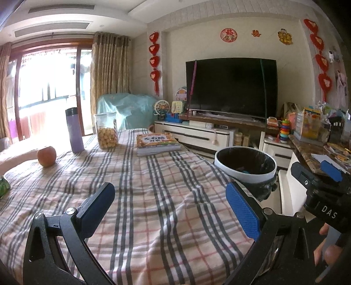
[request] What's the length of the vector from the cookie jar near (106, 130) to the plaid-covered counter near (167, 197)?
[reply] approx. 0.396 m
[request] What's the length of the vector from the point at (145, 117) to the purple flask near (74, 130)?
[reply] approx. 1.578 m
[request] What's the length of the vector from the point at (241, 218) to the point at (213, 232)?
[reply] approx. 0.139 m
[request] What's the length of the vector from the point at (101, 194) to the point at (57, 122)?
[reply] approx. 4.029 m
